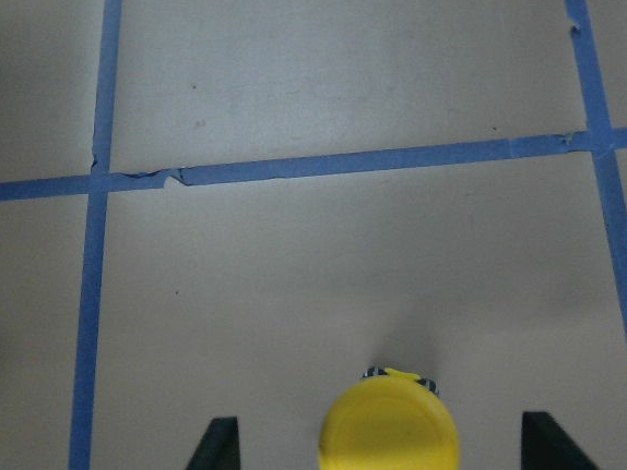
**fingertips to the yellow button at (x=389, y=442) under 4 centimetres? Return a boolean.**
True

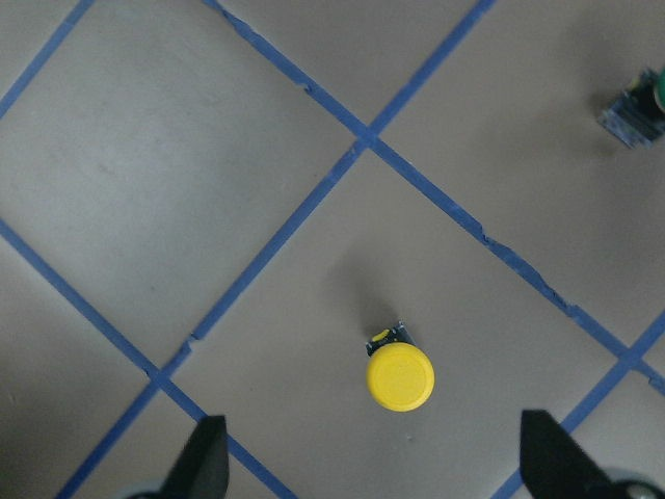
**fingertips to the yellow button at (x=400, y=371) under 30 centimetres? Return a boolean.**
True

